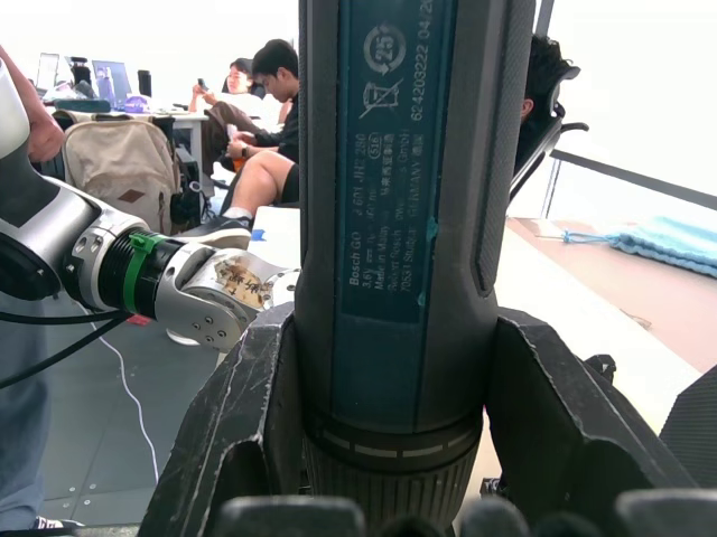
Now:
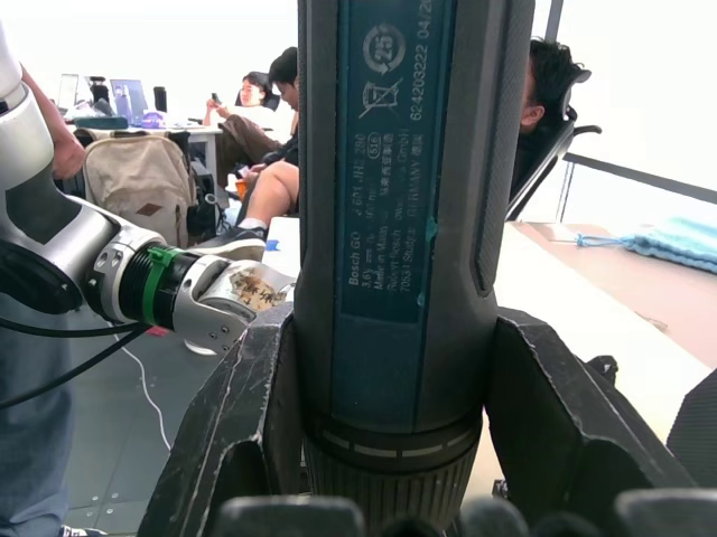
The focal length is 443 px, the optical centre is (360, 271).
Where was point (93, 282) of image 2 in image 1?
[71, 268]
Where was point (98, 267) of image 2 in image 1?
[76, 253]
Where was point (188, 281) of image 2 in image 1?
[171, 269]
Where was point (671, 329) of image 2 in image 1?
[655, 327]
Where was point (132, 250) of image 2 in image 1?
[113, 235]
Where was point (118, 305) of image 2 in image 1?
[97, 293]
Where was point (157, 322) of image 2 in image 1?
[138, 311]
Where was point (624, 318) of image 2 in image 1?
[609, 315]
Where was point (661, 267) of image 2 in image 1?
[645, 265]
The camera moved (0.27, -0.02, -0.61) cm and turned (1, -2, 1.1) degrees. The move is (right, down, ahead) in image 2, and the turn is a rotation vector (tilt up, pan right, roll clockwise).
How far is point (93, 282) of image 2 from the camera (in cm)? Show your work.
Match in image 1: (71, 268)
Lens distortion: small
With the camera's turn undone = (71, 268) rotated by (-1, 2, -1.1) degrees = (93, 281)
Parallax in y = 281 − 282 = -1 px, too small to triangulate
Depth ≈ 27.7 cm
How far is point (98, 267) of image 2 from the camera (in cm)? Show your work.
Match in image 1: (76, 253)
Lens distortion: small
With the camera's turn undone = (76, 253) rotated by (-1, 2, -1.1) degrees = (97, 266)
Parallax in x = 97 − 98 = -1 px, too small to triangulate
Depth ≈ 27.8 cm
